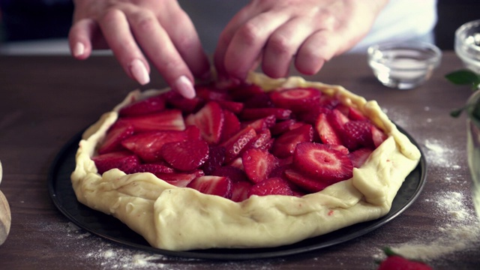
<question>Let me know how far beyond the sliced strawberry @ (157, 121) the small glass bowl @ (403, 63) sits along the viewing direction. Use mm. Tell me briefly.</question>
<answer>Approximately 151 millimeters.</answer>
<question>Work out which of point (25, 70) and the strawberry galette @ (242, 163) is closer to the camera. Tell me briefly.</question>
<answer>The strawberry galette @ (242, 163) is closer to the camera.</answer>
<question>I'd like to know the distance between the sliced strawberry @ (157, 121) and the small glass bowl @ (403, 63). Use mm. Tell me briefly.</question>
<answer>approx 270 millimeters</answer>
